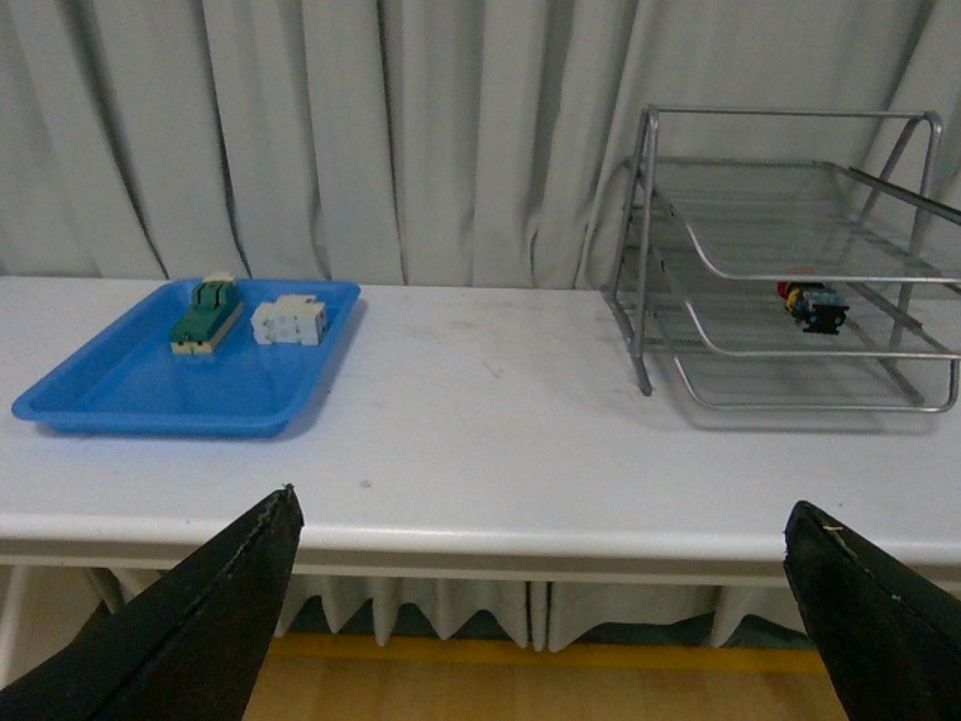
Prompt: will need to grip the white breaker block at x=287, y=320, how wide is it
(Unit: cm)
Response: 8.4 cm

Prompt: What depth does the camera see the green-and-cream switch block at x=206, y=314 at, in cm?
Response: 69.4 cm

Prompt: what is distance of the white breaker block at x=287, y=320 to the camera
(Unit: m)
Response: 0.678 m

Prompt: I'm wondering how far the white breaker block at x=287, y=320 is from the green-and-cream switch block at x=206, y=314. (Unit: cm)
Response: 10.2 cm

